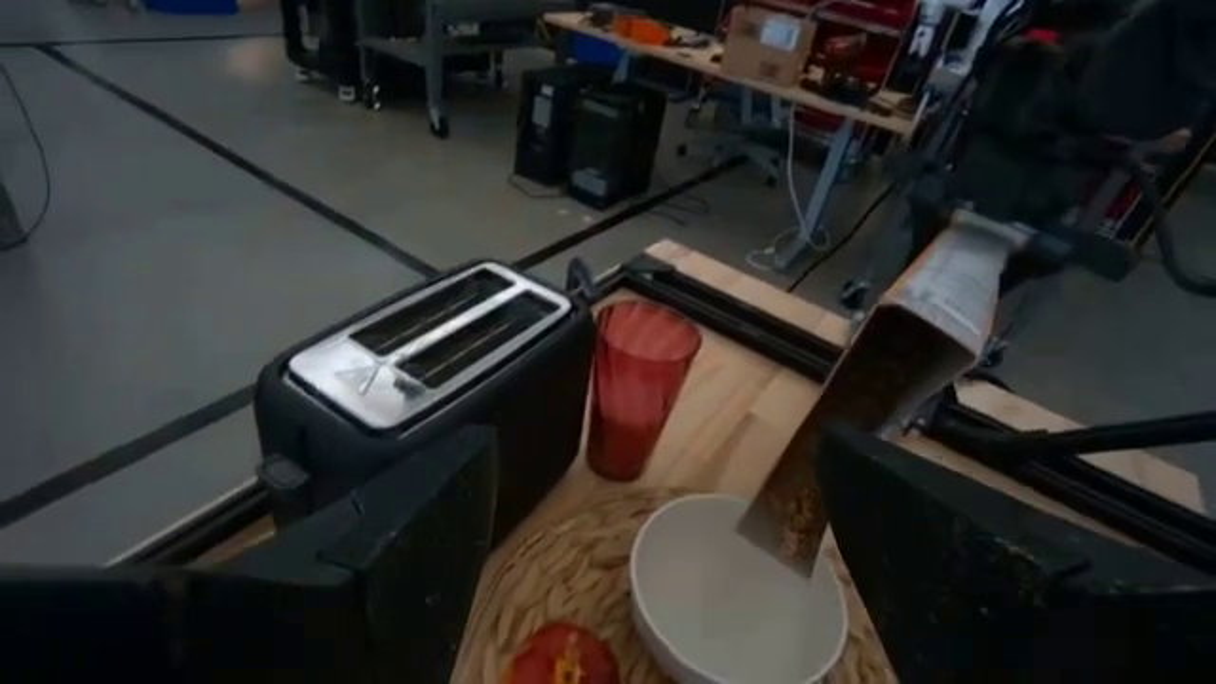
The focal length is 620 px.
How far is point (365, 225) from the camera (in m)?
2.602
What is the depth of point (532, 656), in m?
0.347
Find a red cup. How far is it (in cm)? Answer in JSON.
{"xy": [648, 341], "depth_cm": 56.1}
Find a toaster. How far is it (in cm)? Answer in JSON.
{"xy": [466, 352], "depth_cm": 42.0}
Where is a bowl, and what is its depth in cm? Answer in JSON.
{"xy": [741, 624], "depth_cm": 45.6}
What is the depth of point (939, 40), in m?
2.470
